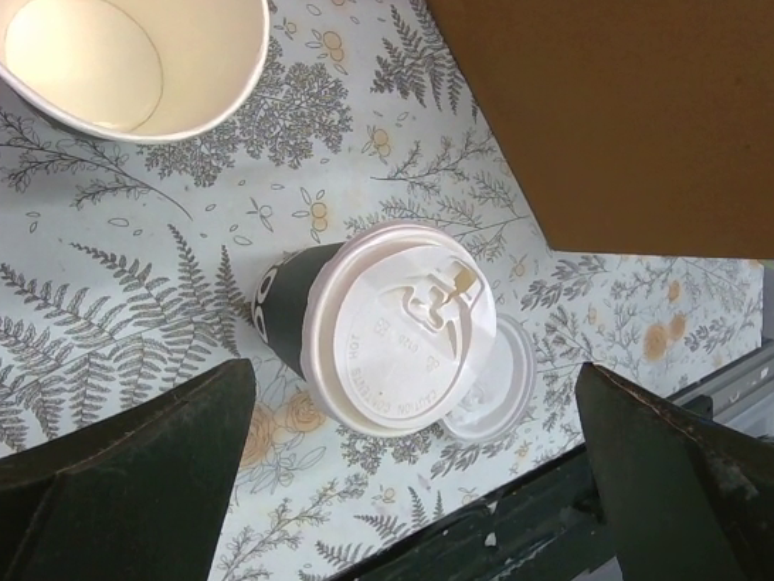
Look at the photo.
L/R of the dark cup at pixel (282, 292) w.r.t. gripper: Left.
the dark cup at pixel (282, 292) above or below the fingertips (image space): Above.
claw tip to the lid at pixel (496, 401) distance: 0.264 metres.
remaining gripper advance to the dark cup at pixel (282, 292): 0.085 metres.
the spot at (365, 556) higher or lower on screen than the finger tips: Lower.
